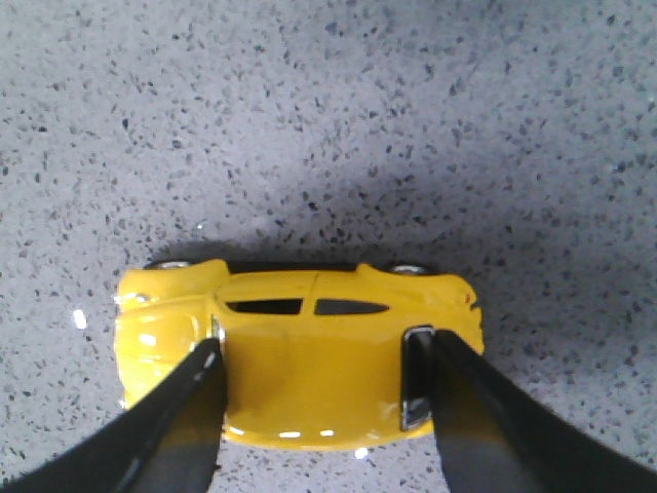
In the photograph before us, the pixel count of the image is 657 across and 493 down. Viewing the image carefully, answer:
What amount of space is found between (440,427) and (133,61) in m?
0.130

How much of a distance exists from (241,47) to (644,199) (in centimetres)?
12.2

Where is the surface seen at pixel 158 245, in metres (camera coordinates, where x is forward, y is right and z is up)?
(0.158, -0.052, -0.004)

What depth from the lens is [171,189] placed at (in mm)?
155

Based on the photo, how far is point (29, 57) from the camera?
15.3 centimetres

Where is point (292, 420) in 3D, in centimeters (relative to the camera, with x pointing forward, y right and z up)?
(11.1, -0.7, -4.1)

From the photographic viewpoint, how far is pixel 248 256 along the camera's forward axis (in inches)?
6.14

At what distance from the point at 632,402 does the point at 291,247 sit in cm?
11.3

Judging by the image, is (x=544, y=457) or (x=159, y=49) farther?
(x=159, y=49)

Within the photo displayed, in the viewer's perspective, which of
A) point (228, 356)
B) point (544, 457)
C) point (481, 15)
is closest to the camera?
point (544, 457)

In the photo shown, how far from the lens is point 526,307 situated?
5.95 inches

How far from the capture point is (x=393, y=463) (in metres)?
0.162

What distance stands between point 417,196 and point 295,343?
0.202 ft

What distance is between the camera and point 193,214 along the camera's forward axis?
0.155 m

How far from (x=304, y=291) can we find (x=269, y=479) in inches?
3.20

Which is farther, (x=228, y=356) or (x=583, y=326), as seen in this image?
(x=583, y=326)

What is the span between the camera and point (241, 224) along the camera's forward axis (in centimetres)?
15.5

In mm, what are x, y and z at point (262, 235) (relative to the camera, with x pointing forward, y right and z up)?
(155, -19, 0)

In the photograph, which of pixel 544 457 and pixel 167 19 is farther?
pixel 167 19

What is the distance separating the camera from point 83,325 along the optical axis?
6.45 inches

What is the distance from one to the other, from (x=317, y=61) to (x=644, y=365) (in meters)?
0.131

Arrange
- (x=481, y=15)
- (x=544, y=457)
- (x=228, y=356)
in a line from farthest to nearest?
(x=481, y=15) > (x=228, y=356) > (x=544, y=457)

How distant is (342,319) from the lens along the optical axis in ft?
0.376
